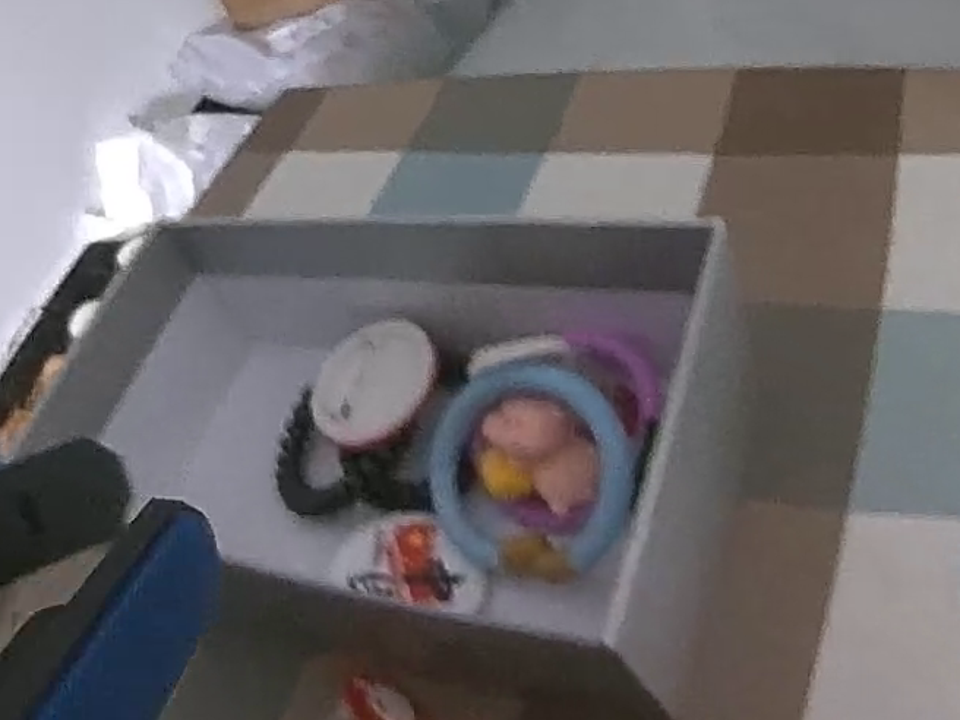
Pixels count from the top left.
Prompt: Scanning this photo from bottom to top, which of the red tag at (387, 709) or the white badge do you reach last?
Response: The white badge.

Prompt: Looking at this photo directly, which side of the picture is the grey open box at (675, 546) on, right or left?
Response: Right.

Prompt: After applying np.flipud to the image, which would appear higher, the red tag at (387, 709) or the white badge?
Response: The red tag.

